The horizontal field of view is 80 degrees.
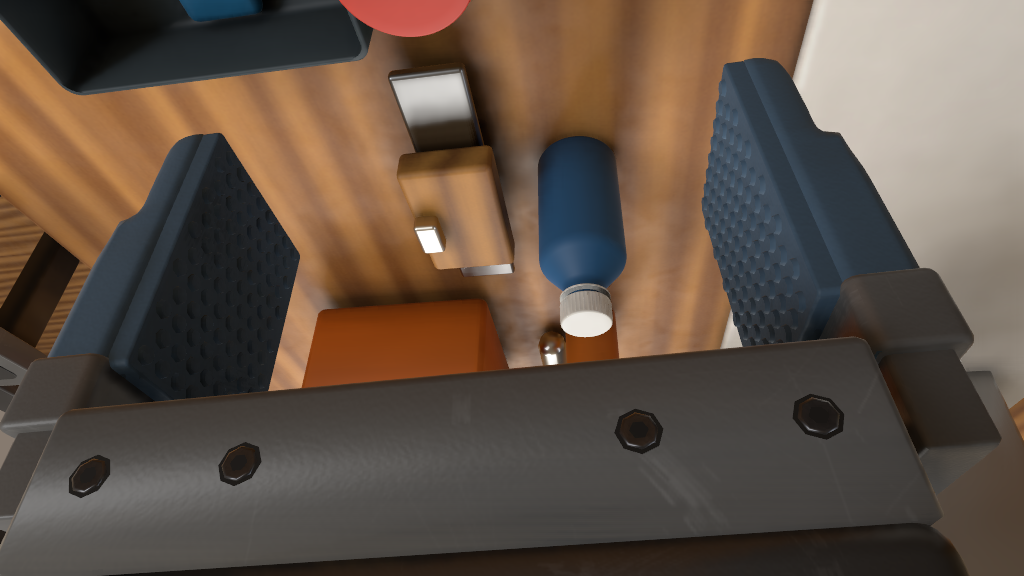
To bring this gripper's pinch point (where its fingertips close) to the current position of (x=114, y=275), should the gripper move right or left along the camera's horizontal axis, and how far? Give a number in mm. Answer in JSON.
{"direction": "left", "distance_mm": 56}

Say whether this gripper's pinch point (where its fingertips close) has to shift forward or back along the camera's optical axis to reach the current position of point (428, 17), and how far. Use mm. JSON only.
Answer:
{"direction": "forward", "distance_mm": 110}

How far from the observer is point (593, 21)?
0.338 meters

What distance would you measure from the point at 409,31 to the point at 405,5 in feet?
0.036

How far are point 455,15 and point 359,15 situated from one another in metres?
0.037

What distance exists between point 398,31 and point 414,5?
0.044ft

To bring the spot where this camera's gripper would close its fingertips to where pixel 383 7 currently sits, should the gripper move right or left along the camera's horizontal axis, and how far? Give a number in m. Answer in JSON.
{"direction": "left", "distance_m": 0.043}

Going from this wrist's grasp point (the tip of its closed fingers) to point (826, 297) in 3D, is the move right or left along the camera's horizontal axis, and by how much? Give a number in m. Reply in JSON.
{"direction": "right", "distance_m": 0.047}

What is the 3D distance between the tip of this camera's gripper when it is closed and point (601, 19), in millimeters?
249

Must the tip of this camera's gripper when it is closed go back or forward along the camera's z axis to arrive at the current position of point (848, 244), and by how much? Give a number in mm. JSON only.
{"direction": "back", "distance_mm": 48}

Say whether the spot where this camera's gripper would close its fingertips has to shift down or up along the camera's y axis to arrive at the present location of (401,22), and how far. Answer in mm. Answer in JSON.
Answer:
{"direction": "up", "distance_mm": 80}

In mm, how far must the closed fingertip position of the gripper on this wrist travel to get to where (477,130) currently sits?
261

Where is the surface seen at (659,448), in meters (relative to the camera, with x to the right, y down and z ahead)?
(0.015, 0.016, 0.062)

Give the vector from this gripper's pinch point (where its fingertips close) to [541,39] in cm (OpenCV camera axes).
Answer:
(2.3, -11.7, 21.9)

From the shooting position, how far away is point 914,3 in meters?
0.315

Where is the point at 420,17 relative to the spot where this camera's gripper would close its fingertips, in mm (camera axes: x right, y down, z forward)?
(-29, -81, 110)

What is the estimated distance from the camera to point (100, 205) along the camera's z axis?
0.471m

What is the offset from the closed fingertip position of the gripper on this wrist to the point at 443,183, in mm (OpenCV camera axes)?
(-36, -40, 248)

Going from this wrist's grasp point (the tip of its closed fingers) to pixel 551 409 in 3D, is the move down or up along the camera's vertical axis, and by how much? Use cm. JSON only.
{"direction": "down", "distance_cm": 3.7}

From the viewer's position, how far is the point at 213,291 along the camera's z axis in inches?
4.34
